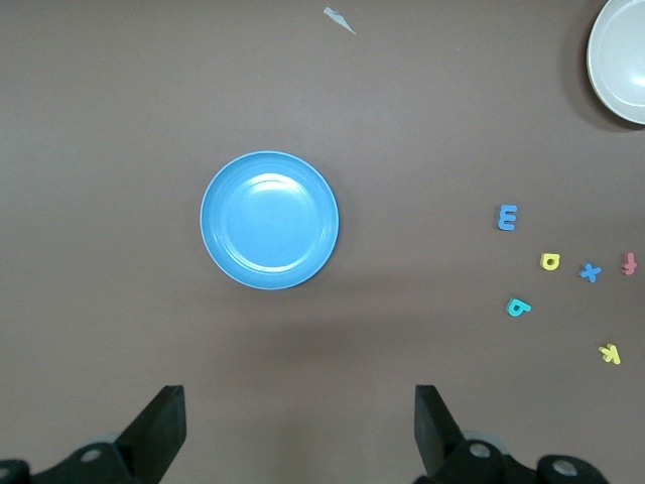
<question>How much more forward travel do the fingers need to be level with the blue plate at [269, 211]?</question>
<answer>41.6cm</answer>
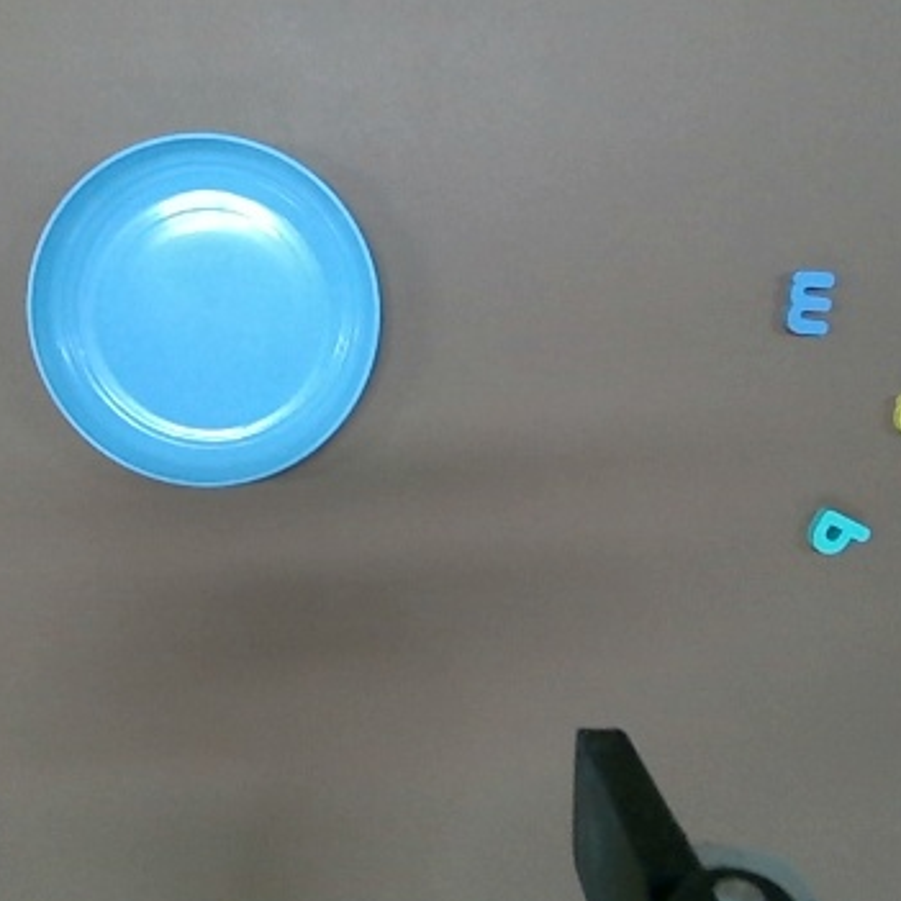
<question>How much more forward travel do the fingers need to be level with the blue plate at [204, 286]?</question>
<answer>41.6cm</answer>
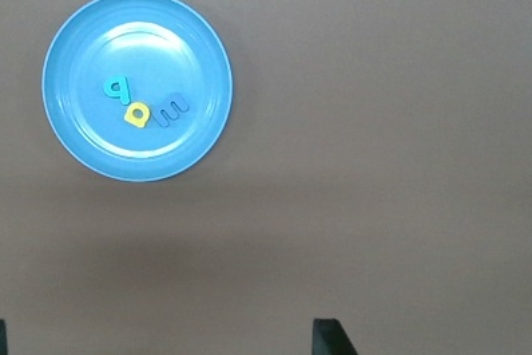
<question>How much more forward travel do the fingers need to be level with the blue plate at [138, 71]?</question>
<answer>40.0cm</answer>
